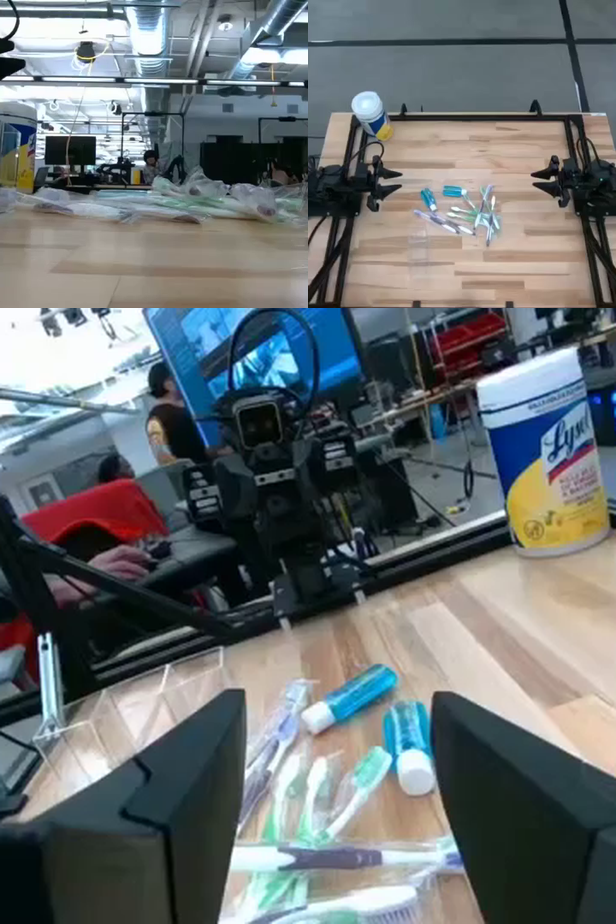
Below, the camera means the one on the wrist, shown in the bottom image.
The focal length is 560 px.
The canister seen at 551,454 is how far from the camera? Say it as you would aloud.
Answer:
Sixty centimetres.
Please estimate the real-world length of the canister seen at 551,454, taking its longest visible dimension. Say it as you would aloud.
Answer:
Twenty-two centimetres.
